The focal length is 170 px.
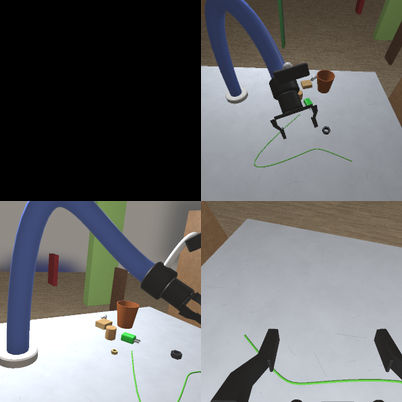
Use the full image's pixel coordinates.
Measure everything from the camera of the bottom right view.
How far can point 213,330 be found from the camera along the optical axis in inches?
13.28

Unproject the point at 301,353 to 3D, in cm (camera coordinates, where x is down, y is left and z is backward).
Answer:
(8.6, -0.1, -28.9)

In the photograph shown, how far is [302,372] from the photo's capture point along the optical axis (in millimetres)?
274

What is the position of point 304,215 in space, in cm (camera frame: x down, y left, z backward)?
(-78.1, -2.9, -151.5)

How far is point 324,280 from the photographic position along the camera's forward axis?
0.36 metres

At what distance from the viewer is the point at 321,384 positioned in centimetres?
26.1

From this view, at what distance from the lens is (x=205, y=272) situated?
16.62 inches

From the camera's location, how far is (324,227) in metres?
1.39

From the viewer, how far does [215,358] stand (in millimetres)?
309

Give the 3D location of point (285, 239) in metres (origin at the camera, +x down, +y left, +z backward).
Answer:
(-0.161, 0.040, -0.442)

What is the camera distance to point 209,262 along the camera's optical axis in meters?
0.44

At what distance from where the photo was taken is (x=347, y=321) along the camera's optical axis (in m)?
0.30
